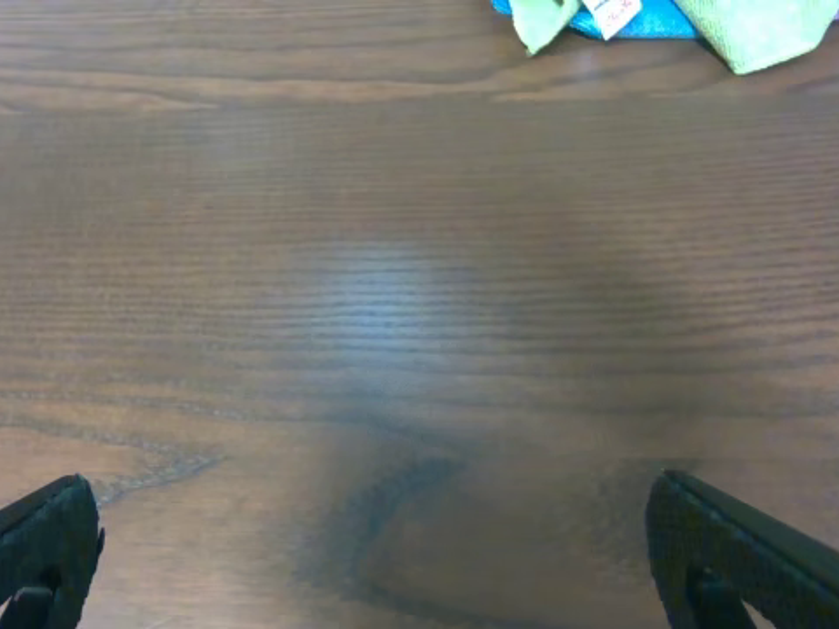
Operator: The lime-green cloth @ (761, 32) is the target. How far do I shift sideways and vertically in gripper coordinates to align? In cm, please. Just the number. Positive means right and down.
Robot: [18.8, -8.1]
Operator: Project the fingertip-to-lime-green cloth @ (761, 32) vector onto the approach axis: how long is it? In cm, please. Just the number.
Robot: 22.7
